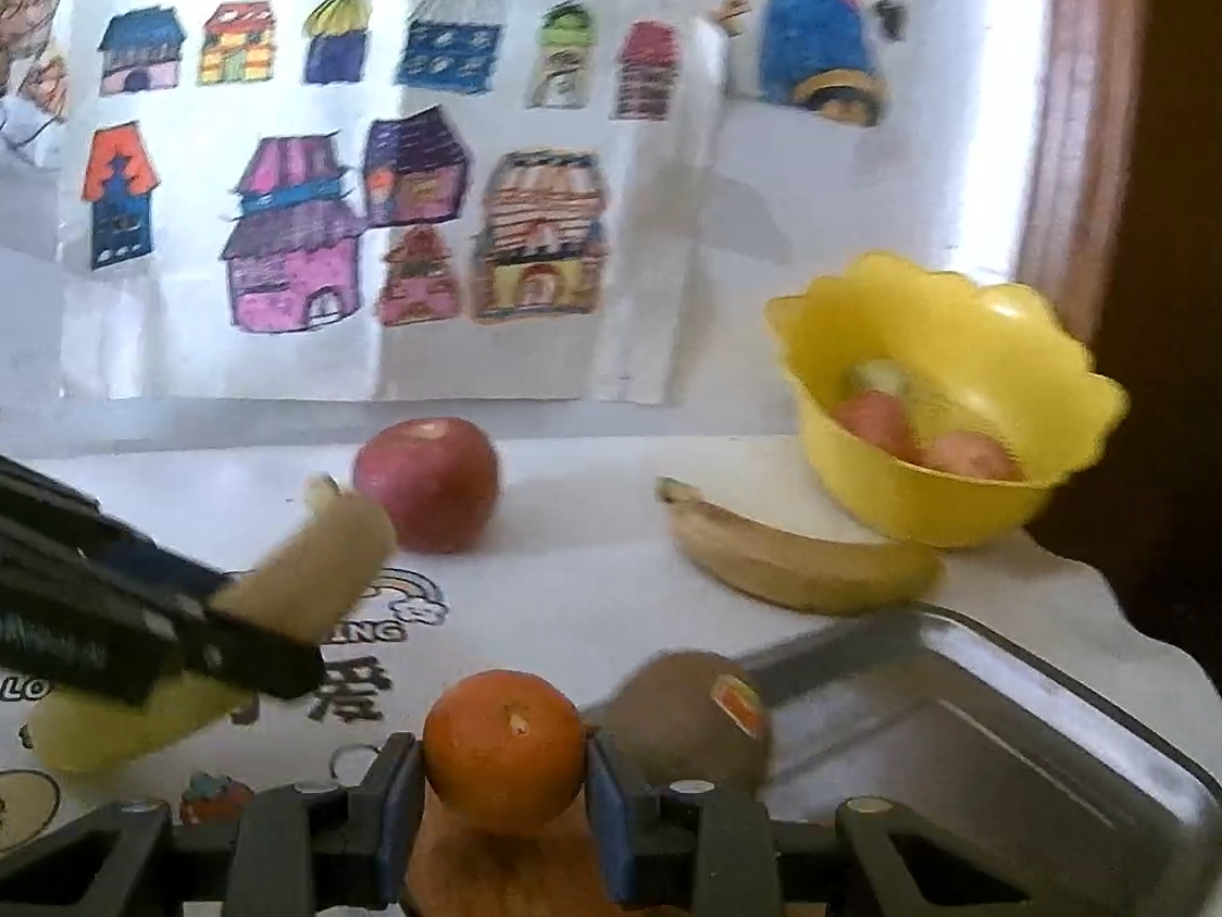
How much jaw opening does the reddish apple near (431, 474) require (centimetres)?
Around 6.7 cm.

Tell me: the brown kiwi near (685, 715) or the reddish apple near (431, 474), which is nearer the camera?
The brown kiwi.

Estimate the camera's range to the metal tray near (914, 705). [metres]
Around 0.309 m.

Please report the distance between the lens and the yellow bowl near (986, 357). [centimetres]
Around 46.6 cm.

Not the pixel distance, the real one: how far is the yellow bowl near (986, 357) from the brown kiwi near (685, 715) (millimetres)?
Around 400 mm.

